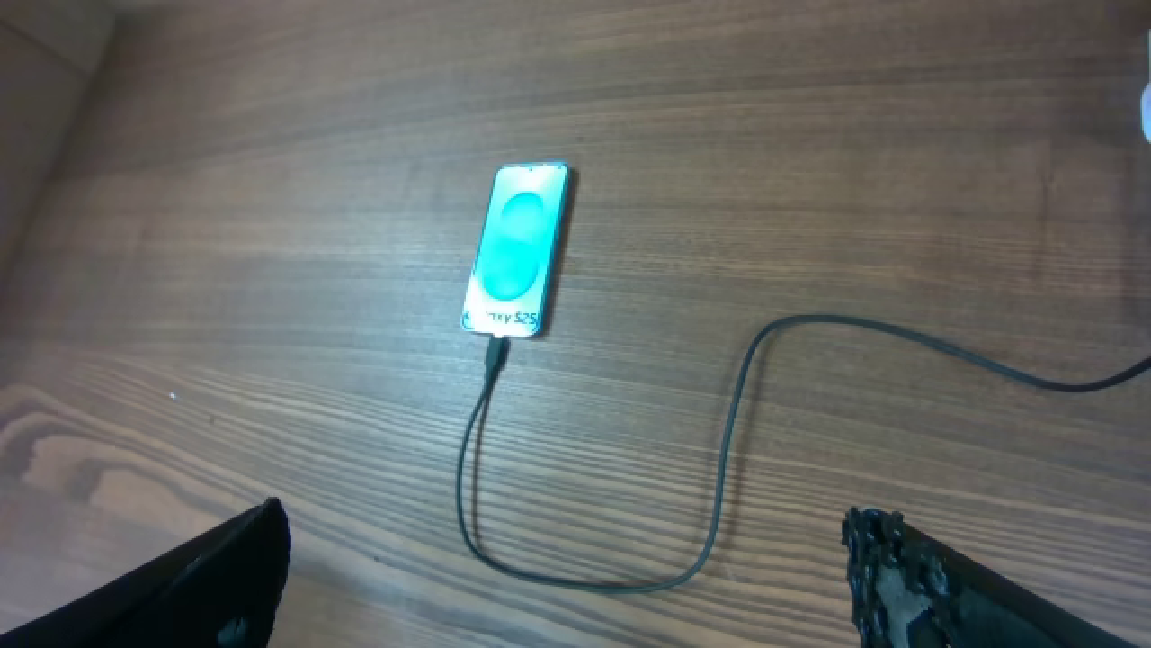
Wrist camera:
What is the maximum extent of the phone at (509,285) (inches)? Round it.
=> 6 in
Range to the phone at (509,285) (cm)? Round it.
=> 46 cm
